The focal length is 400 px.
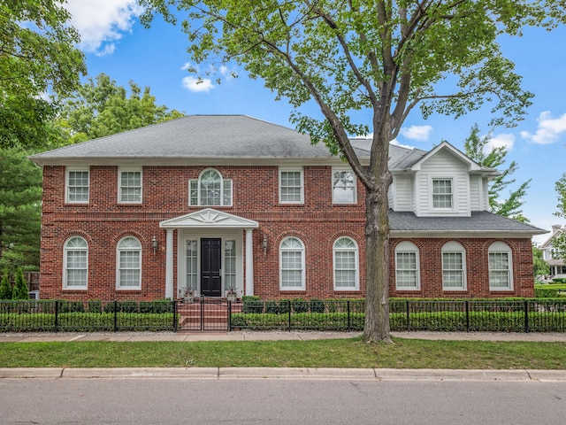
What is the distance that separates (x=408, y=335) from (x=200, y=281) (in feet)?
28.3

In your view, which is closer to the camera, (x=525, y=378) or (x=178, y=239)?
(x=525, y=378)

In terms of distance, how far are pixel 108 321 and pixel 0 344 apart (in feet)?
8.66

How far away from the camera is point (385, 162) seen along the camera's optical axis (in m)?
10.4

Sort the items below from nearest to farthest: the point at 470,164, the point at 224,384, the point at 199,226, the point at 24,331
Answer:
the point at 224,384
the point at 24,331
the point at 199,226
the point at 470,164

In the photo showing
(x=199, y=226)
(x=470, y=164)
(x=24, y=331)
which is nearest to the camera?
(x=24, y=331)

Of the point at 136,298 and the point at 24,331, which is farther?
the point at 136,298

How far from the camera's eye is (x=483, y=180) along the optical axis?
19.4m

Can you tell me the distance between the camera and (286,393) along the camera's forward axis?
6582 mm

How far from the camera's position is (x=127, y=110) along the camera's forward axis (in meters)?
31.6

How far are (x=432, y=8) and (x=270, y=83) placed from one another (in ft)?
16.8

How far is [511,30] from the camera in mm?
10930

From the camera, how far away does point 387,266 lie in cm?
1012

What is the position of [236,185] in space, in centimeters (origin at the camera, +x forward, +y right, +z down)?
(1636, -190, -110)

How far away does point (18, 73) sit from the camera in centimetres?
1223

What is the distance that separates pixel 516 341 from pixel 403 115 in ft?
21.7

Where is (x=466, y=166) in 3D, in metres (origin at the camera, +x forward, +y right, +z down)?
(18.47, 8.46, -2.14)

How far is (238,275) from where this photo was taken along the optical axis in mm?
16328

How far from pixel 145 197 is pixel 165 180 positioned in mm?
1050

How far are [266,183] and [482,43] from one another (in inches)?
348

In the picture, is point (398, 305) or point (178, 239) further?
point (178, 239)

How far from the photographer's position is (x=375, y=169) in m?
10.3

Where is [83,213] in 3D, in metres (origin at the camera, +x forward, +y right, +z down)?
(15.98, -7.95, 0.05)
